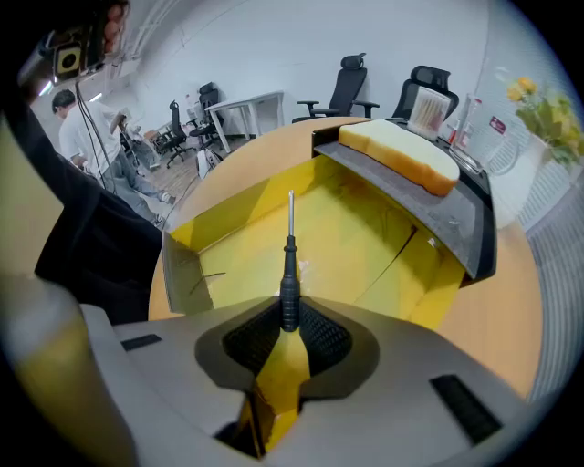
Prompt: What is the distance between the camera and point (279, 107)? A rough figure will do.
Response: approximately 1.48 m

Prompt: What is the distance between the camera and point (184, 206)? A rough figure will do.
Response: approximately 0.21 m

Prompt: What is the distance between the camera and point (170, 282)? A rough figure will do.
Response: approximately 0.08 m

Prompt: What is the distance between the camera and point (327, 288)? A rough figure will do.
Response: approximately 0.12 m

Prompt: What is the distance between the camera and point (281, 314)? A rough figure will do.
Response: approximately 0.10 m

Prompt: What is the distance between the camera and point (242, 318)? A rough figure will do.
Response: approximately 0.07 m

